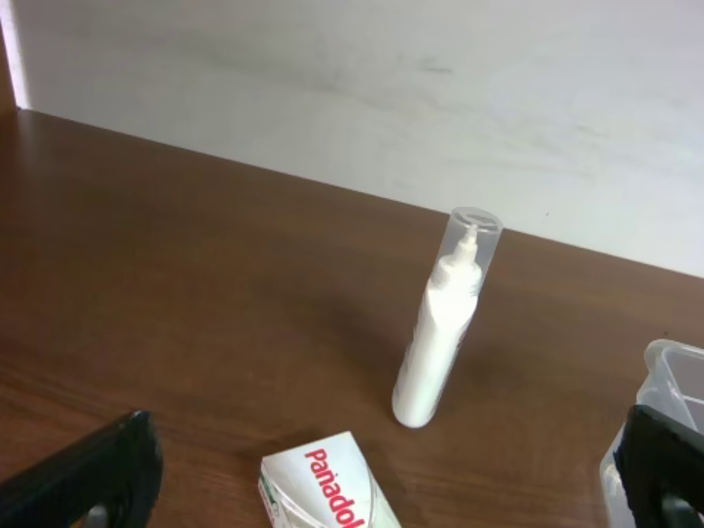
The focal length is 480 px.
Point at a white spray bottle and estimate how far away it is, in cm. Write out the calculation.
Location: (473, 232)
Endpoints: (420, 310), (467, 325)
Size in pixels = √((467 - 420)² + (325 - 310)²) = 49 px
Actual size ≈ 2.8 cm
Distance from the camera = focal length × actual size / size in pixels = 480 × 2.8 / 49 = 27.4 cm
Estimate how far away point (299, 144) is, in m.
0.619
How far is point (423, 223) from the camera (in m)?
0.593
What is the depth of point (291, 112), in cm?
60.1
